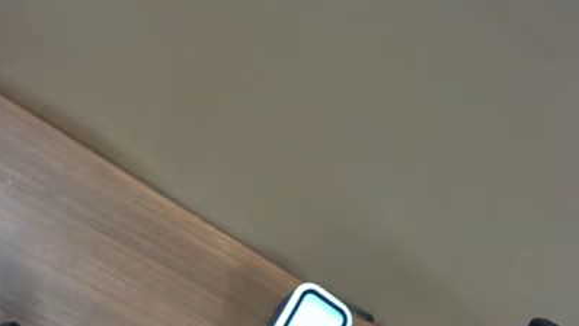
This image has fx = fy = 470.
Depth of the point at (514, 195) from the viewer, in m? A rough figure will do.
0.51 metres

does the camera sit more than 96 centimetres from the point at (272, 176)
No

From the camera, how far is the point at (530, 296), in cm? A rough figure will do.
60 centimetres

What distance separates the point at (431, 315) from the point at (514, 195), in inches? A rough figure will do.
10 inches

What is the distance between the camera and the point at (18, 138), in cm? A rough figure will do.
65 centimetres

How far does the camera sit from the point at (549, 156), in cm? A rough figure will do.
47 centimetres

